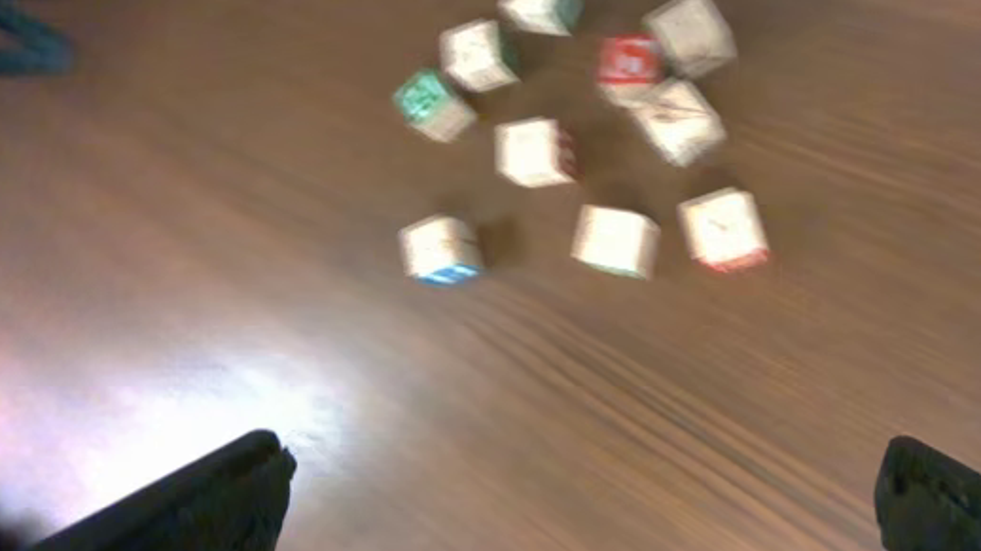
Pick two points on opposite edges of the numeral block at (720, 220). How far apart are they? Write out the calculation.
Physical size ≈ 3.9 cm
Edges: (713, 194), (734, 269)
Apparent size = √((734 − 713)² + (269 − 194)²) = 78 px
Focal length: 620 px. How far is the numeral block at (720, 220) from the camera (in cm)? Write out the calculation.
Distance = focal length × physical size ÷ apparent size = 620 × 3.9 ÷ 78 = 31.0 cm
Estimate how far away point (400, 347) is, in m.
0.393
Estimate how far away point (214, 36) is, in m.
0.530
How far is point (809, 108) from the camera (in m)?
0.336
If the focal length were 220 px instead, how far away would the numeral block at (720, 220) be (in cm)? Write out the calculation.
Distance = focal length × physical size ÷ apparent size = 220 × 3.9 ÷ 78 = 11.0 cm
